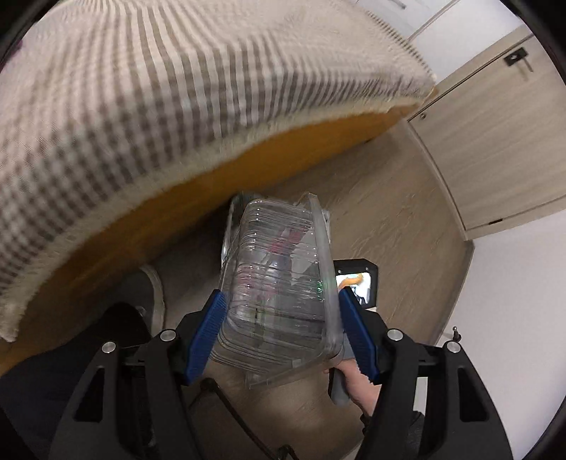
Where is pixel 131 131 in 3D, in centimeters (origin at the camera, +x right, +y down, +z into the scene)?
(-10.2, -7.3, 11.0)

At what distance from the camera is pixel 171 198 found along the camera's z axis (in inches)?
8.61

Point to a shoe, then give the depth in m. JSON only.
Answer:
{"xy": [151, 286], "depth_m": 0.411}

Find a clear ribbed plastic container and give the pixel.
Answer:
(279, 282)

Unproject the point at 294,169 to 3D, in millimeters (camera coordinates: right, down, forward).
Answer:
(35, -166, 511)

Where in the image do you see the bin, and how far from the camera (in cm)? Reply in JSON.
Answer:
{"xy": [232, 219], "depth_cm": 37.0}

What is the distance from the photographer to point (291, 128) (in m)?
0.239

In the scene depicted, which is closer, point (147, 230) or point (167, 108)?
point (167, 108)

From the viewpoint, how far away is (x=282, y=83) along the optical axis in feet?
0.536

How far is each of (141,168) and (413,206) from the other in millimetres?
1038

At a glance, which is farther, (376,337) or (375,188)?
(375,188)

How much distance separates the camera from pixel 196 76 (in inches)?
4.63

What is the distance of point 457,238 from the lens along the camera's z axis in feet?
3.343

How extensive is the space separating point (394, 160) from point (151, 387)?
44.27 inches

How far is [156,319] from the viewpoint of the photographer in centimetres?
39.8

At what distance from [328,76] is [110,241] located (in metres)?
0.302

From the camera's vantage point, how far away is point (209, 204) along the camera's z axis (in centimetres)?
34.5

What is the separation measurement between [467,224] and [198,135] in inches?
59.62

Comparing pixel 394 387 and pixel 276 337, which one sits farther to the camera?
pixel 276 337

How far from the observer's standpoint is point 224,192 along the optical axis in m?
0.334

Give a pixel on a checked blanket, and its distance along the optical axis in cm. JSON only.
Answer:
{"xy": [159, 105], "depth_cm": 11.3}
